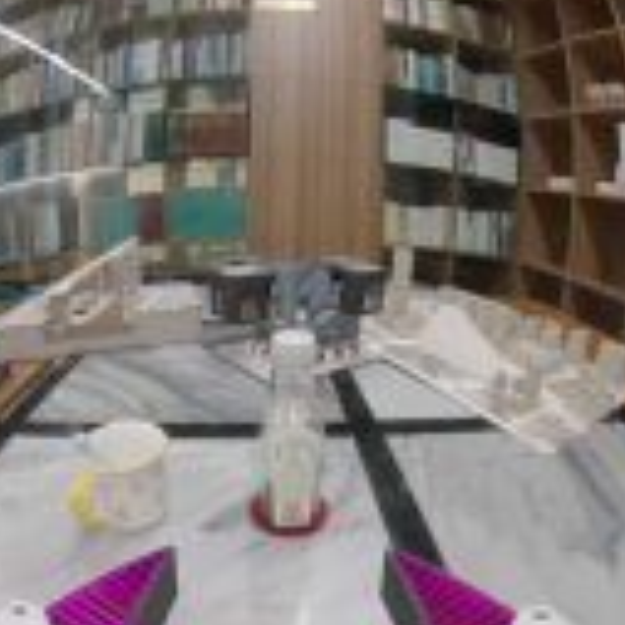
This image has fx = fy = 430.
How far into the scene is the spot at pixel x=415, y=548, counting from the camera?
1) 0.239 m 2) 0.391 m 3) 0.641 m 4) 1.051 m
2
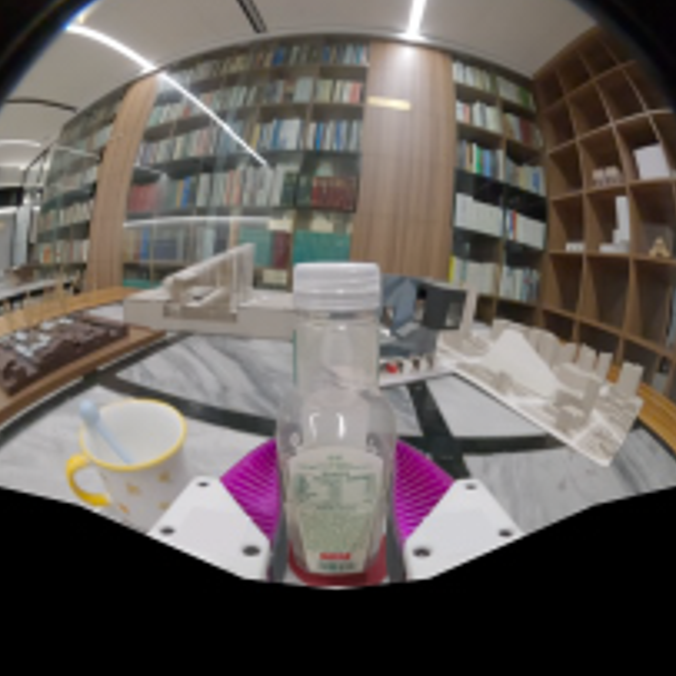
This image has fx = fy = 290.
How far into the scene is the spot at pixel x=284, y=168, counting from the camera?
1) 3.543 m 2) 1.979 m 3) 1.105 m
2
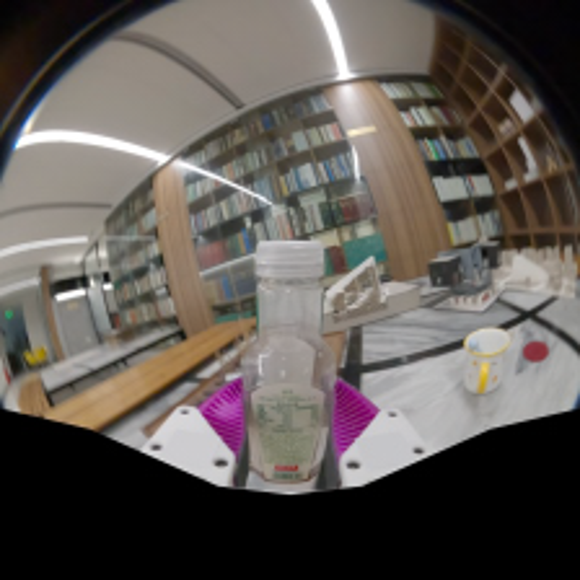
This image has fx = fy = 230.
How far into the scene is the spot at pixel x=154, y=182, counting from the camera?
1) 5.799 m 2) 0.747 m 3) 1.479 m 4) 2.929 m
4
